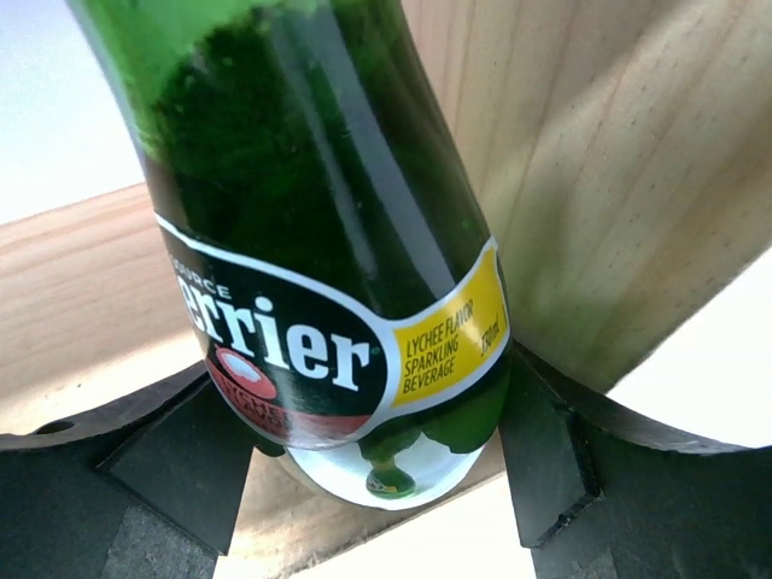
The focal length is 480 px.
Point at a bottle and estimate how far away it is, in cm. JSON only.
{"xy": [331, 246], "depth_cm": 6.5}
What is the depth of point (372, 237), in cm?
6.7
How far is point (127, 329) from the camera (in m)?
0.197
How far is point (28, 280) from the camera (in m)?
0.210
